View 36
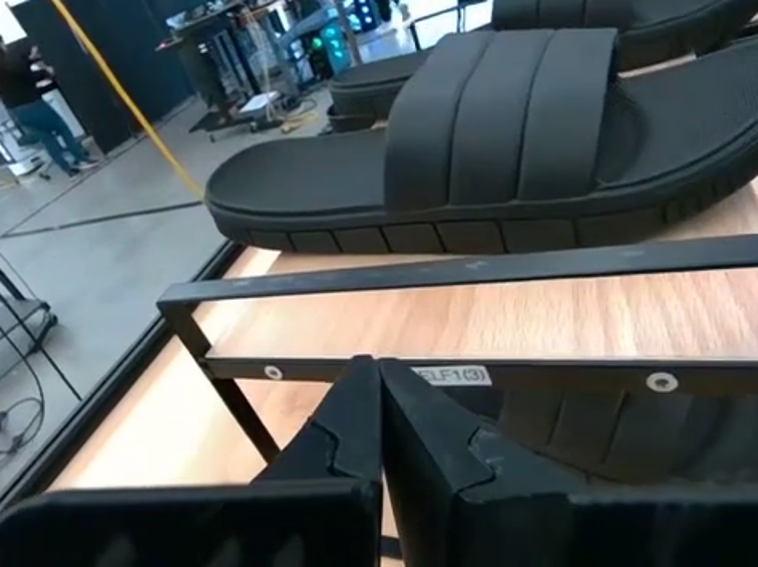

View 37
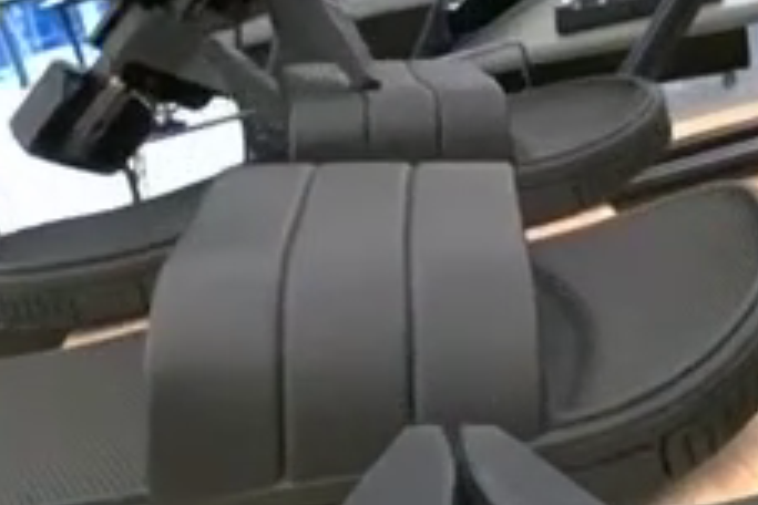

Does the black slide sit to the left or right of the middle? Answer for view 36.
right

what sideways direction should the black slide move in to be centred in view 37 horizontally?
right

